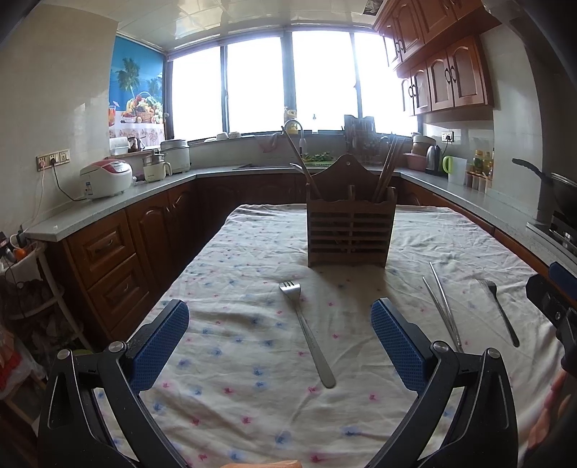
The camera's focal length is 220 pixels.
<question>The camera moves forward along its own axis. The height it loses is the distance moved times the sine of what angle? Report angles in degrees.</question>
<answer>23 deg</answer>
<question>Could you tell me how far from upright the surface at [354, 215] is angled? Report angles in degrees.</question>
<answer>1 deg</answer>
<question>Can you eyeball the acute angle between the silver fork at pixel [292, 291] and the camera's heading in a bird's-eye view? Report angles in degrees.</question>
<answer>17 deg</answer>
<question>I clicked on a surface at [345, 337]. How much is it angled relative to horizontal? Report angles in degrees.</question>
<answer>0 deg</answer>
